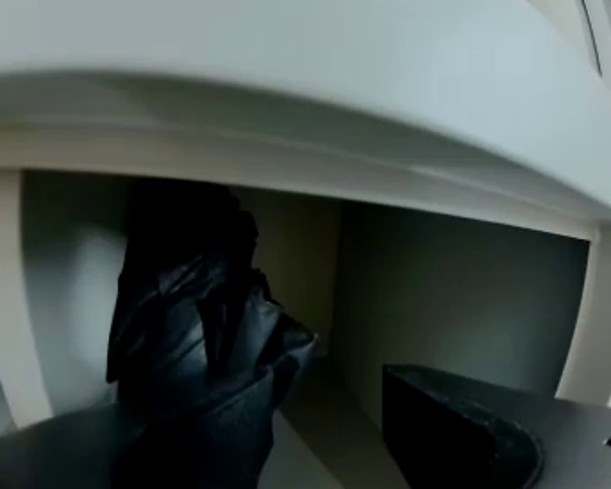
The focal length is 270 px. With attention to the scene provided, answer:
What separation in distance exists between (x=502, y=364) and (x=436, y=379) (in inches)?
4.28

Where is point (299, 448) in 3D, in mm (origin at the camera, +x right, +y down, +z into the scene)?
(-10, 229, 260)

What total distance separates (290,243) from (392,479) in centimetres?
33.7

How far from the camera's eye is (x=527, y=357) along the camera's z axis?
125 millimetres

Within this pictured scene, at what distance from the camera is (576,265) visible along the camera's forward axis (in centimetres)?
9.4

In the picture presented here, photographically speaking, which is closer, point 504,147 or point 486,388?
point 504,147

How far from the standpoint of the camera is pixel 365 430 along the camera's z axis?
0.281 meters

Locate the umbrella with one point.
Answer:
[199, 361]

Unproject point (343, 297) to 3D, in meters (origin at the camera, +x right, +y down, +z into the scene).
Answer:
(0.059, 0.081, 0.407)

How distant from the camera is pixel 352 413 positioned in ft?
1.028

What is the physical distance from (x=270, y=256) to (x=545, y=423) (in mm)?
396

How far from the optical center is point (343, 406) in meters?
0.329

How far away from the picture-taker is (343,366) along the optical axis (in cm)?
38.3

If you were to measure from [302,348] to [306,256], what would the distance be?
31.2cm

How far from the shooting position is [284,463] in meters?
0.240

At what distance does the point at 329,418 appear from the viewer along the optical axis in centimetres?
30.7
